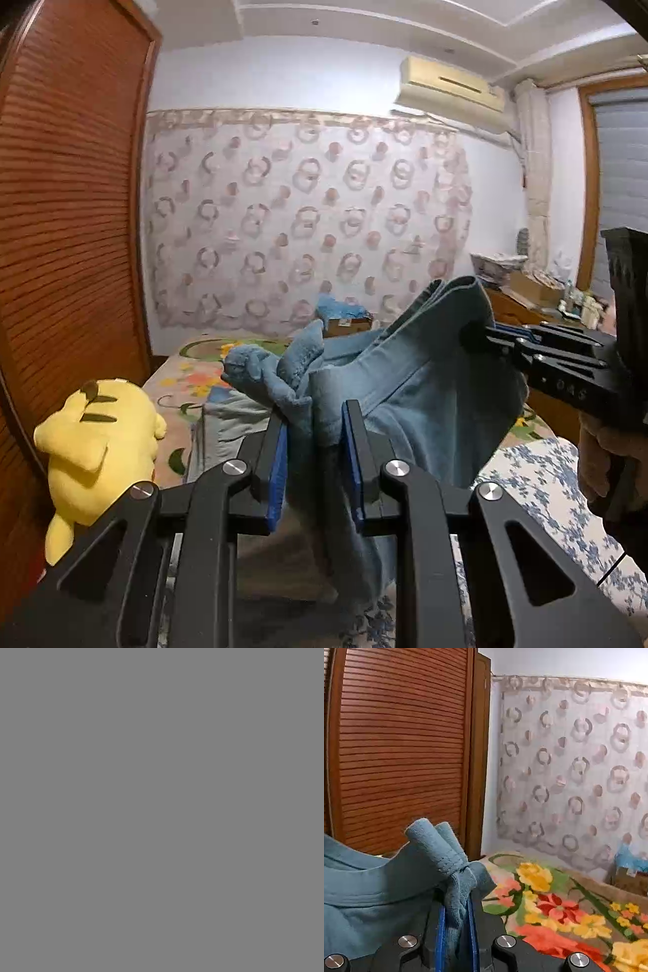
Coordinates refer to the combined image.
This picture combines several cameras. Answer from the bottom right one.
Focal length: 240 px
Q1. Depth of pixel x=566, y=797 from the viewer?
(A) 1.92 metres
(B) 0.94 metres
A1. A

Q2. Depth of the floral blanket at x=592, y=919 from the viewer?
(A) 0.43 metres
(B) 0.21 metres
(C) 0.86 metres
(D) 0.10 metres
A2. C

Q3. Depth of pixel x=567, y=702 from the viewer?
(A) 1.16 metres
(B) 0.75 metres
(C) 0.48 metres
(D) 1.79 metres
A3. D

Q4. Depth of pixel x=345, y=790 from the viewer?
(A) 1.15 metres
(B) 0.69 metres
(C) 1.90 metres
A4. B

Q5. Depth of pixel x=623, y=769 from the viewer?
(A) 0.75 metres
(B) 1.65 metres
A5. B

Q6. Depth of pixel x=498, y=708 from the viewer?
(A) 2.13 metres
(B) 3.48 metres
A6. A

